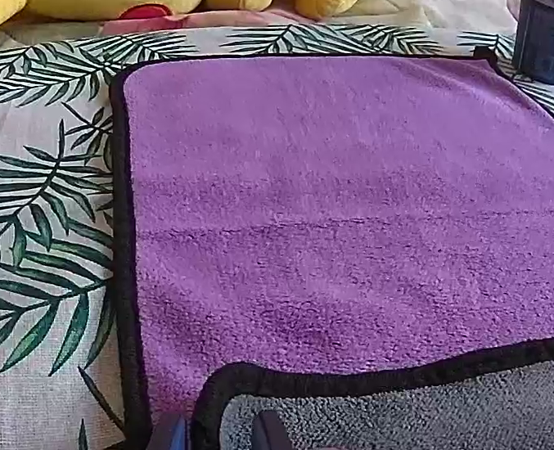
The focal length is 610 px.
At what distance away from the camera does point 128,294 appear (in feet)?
0.736

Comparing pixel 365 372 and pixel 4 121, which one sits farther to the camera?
pixel 4 121

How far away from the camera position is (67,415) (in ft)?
0.599

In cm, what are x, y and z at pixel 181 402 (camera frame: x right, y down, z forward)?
(-3.1, 5.7, 18.9)

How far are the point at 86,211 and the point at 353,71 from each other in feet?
0.728

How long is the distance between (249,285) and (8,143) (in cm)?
17.3

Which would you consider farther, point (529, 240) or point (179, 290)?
point (529, 240)

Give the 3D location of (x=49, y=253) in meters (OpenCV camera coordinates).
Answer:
(-0.095, 0.011, 0.243)

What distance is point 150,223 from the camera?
0.258 metres

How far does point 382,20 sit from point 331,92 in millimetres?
254

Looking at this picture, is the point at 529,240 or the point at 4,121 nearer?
the point at 529,240

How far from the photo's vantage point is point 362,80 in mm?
397

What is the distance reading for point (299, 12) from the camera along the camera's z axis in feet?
1.956

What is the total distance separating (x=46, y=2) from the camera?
0.477 metres

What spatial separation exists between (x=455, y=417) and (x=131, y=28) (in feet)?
1.405

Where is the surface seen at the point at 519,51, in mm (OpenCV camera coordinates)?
(199, -144, 458)

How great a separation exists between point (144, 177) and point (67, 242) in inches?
2.14

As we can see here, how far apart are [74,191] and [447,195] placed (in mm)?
182

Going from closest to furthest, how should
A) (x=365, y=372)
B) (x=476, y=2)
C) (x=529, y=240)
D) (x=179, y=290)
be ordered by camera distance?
(x=365, y=372)
(x=179, y=290)
(x=529, y=240)
(x=476, y=2)

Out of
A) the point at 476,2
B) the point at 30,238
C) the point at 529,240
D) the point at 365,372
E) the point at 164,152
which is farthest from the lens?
the point at 476,2

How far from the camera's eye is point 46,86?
0.370 metres

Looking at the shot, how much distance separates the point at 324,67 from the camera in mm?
409

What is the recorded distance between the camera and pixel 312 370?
0.205m
